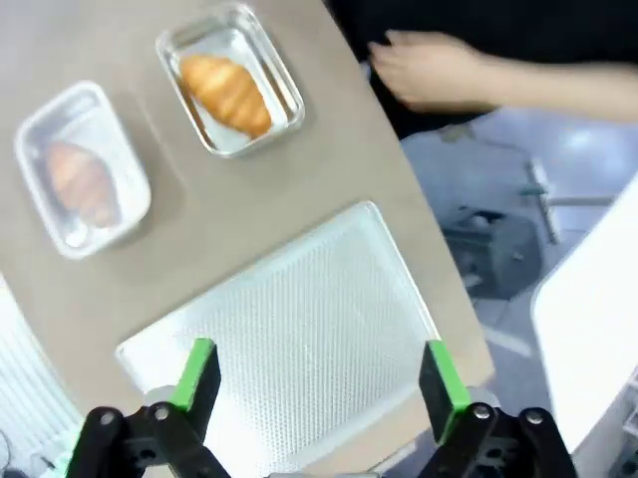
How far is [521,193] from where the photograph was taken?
5.425 ft

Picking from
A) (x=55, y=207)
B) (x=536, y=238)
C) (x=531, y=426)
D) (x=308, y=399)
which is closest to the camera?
(x=531, y=426)

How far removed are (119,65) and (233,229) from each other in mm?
281

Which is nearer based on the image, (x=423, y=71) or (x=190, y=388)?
(x=190, y=388)

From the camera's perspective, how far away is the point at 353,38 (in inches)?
21.20

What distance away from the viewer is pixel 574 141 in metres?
1.81

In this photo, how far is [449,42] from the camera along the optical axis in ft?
1.20

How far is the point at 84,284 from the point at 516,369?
206.3 cm

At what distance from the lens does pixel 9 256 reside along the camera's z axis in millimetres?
366

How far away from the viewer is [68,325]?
0.40 m

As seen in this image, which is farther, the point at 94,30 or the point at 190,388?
the point at 94,30

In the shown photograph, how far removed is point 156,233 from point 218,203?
0.09m

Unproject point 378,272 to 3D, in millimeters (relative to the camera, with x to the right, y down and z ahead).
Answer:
(83, 38, 509)

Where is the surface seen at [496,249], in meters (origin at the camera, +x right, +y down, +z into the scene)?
(0.593, 0.014, 1.116)

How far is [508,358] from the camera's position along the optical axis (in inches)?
67.77

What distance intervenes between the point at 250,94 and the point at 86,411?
19.42 inches

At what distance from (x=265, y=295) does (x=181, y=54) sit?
34.3 cm

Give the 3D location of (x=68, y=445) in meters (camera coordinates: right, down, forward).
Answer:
(-0.491, 0.391, 0.502)

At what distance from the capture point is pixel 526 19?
1.019 ft

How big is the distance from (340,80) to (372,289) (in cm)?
30.1

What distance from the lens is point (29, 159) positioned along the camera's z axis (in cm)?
32.5

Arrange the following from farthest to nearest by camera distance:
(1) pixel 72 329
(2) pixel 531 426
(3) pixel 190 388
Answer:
(1) pixel 72 329 > (3) pixel 190 388 > (2) pixel 531 426

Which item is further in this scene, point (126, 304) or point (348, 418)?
point (348, 418)
